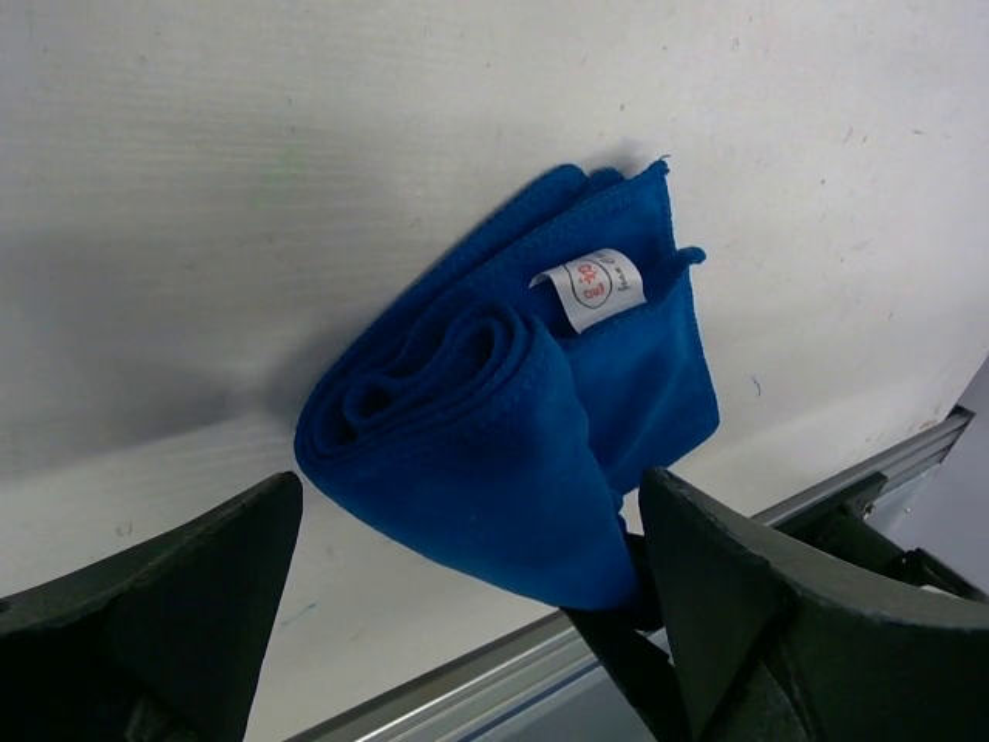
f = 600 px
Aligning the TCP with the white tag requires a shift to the right.
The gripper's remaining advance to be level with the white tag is 5.8 cm.
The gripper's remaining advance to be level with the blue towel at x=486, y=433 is 0.9 cm.
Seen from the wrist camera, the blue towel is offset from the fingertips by 0.4 cm to the right.
